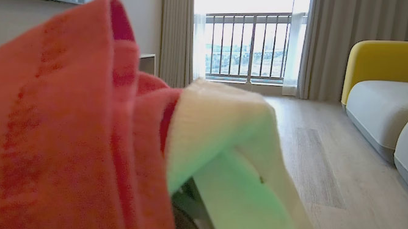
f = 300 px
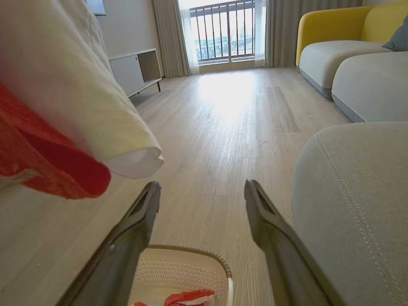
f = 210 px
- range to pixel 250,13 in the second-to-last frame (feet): 11.3
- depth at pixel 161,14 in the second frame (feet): 9.8
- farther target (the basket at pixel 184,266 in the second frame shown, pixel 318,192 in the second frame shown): basket at pixel 184,266 in the second frame shown
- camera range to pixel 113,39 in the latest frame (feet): 7.2
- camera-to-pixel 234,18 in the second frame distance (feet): 10.0
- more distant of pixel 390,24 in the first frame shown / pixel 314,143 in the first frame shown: pixel 390,24 in the first frame shown
